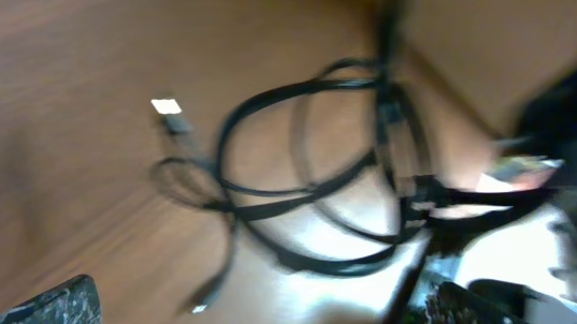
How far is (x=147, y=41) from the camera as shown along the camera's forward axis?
0.478 m

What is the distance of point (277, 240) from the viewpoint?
1.458 ft

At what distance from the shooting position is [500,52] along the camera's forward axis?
2.394 ft

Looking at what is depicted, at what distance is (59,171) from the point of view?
0.358 meters

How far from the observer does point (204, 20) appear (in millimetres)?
543

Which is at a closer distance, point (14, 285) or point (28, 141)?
point (14, 285)

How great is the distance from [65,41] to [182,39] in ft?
0.497

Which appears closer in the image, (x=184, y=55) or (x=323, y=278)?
(x=323, y=278)

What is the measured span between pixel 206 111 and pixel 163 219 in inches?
6.43

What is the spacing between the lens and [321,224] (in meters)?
0.487

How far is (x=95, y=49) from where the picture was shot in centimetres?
43.5

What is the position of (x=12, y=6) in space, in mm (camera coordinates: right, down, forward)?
(-334, -188, 409)

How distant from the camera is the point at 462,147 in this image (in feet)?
2.390

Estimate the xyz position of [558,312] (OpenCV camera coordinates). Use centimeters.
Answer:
(25.5, 14.3, 33.4)

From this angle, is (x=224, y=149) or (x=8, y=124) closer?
(x=8, y=124)

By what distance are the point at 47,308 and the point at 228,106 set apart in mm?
440

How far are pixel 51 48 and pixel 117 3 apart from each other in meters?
0.120

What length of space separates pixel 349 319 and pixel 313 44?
45.9cm

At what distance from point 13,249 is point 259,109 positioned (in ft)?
1.112

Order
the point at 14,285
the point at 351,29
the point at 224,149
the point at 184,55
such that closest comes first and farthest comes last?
1. the point at 14,285
2. the point at 224,149
3. the point at 184,55
4. the point at 351,29

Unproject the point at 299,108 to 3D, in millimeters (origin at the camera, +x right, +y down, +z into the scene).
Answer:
(16, -84, 557)

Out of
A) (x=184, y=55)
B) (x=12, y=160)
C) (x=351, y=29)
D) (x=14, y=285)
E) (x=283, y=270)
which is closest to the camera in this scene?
(x=14, y=285)

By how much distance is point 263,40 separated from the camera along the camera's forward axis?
0.586 m
